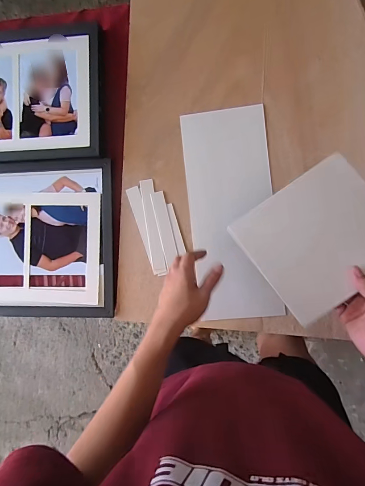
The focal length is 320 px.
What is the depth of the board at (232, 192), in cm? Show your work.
Endpoints: (222, 109), (244, 319)
True size ≈ 39.5 cm
Size in pixels = sqrt((244 - 222)^2 + (319 - 109)^2) = 211 px
Distance from the camera = focal length * true size / size in pixels = 320 * 39.5 / 211 = 59.9 cm
